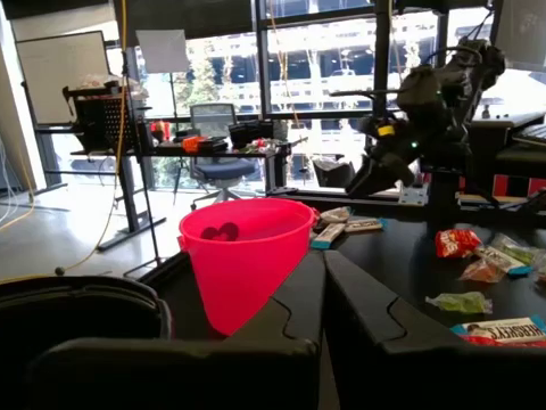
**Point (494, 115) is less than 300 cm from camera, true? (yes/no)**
yes

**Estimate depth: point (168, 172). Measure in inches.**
161.1 in

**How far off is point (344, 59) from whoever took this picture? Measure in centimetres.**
337.9 cm

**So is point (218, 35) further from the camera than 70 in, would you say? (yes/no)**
yes

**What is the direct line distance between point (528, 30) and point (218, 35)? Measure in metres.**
3.025 m

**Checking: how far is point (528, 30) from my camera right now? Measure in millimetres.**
980 mm

